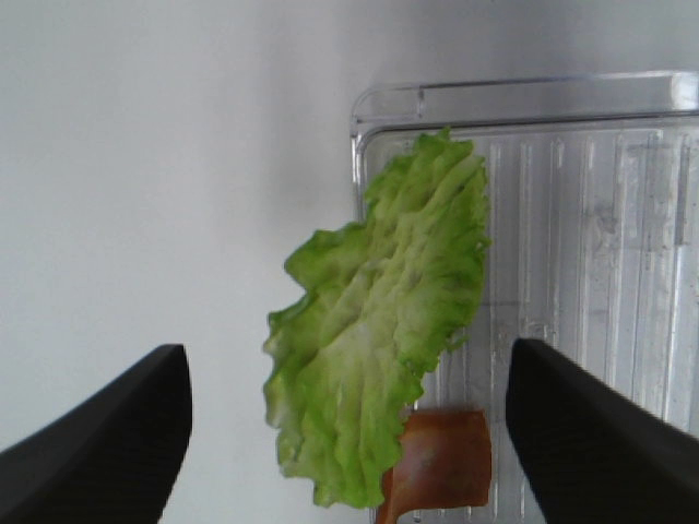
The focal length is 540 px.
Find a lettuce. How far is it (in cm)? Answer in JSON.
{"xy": [391, 283], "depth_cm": 16.6}
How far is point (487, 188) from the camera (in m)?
0.206
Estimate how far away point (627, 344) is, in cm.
21.4
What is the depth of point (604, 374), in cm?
21.8
